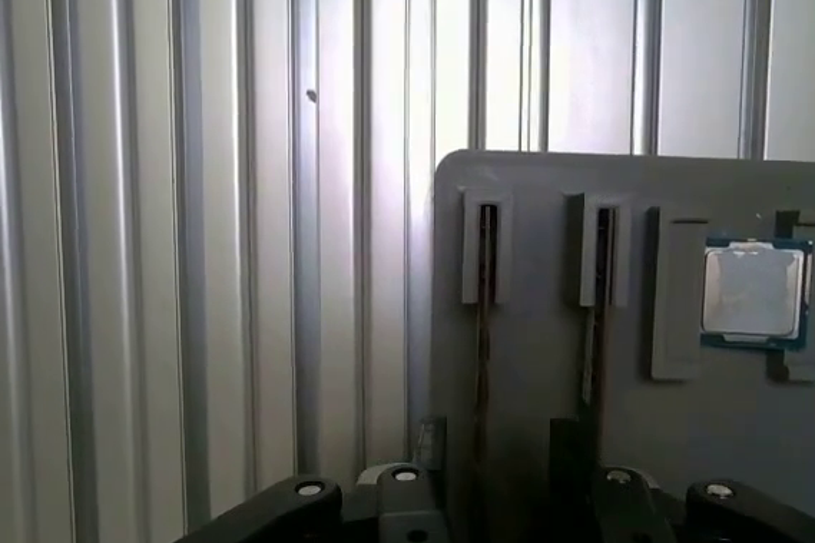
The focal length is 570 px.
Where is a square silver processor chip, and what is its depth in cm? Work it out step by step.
Position in the image: (755, 285)
Edge pixels: (753, 345), (758, 240)
Size in pixels = sqrt((758 - 753)^2 + (345 - 240)^2) = 105 px
Real size ≈ 3.5 cm
Depth = focal length * real size / size in pixels = 570 * 3.5 / 105 = 19.0 cm
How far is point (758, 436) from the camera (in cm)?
20.1
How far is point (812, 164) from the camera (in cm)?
19.4
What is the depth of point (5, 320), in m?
0.198
